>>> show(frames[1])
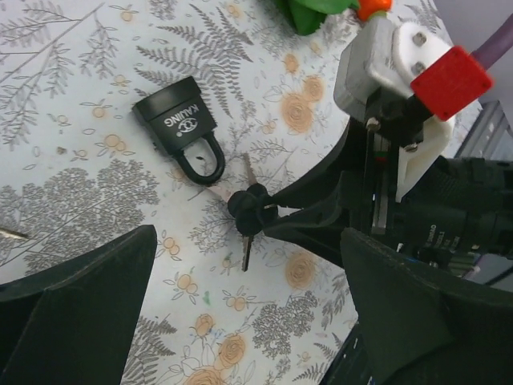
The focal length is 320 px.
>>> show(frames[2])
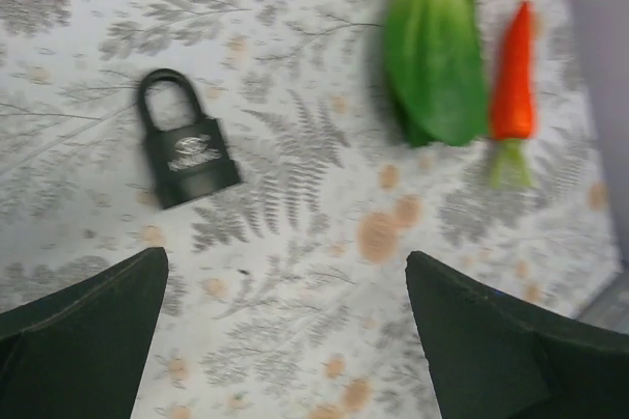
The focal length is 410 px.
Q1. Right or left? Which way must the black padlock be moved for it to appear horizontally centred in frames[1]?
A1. right

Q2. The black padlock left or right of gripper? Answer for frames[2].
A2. left

